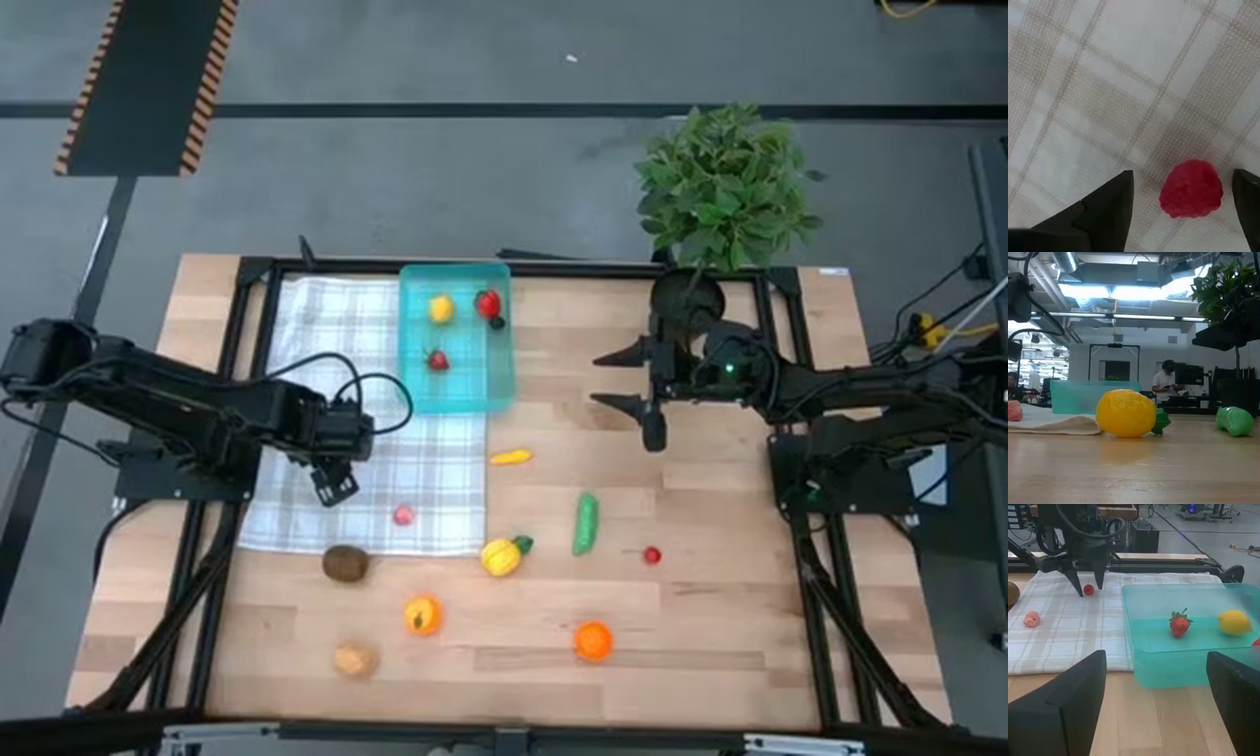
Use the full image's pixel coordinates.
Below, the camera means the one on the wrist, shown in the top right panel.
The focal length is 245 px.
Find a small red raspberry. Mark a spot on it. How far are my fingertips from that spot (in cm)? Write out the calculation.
Where the fingertips would meet: at (1177, 181), depth ≈ 11.0 cm
Small red raspberry: at (1191, 188), depth ≈ 9.6 cm
Forward = object depth - fingertip depth = 9.6 - 11.0 = -1.4 cm
Right of the fingertips ≈ 0.4 cm
Down from the fingertips ≈ 0.0 cm
Distance = sqrt(forward^2 + right^2 + down^2) = sqrt((-1.4)^2 + 0.4^2 + 0.0^2) = 1.5 cm
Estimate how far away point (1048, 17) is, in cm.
9.7
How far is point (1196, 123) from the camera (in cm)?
10.0
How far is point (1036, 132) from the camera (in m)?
0.11
